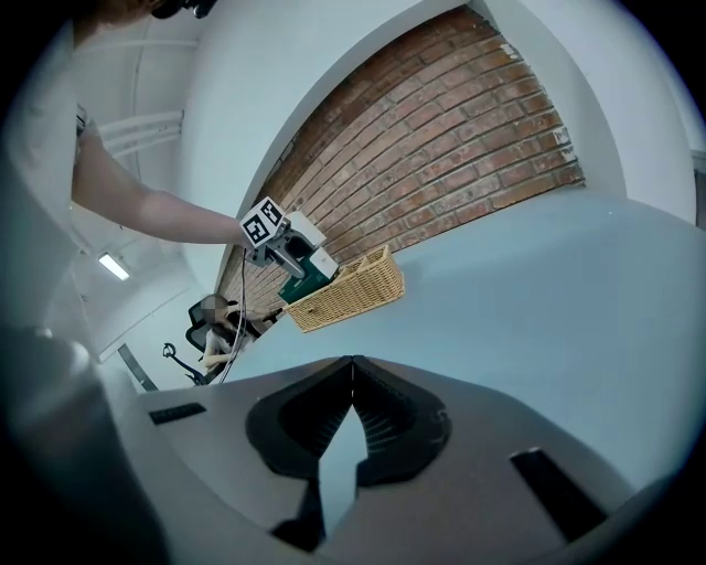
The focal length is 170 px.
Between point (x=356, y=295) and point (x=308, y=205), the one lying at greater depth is point (x=308, y=205).
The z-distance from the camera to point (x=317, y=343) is 0.36 meters.
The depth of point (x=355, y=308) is 0.37 meters.
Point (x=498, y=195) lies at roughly 0.39 meters from the camera.
